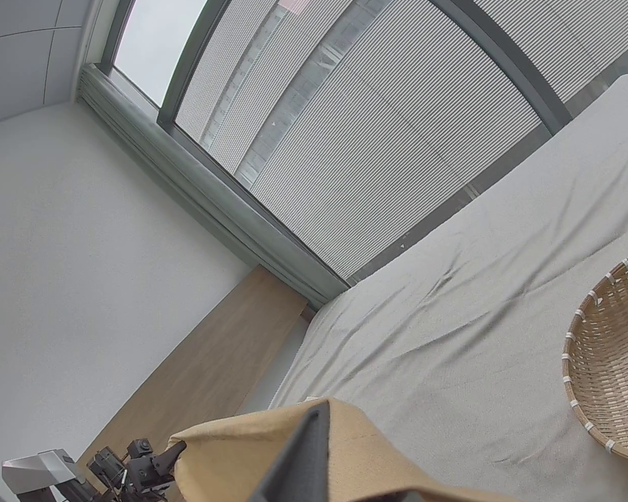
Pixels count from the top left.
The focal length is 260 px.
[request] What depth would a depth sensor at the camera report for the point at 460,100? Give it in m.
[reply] About 0.96m.
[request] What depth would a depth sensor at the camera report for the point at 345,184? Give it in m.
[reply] About 1.35m.
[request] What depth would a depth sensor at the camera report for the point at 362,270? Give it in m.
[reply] About 1.51m.
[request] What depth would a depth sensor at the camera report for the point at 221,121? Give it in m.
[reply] About 1.46m.
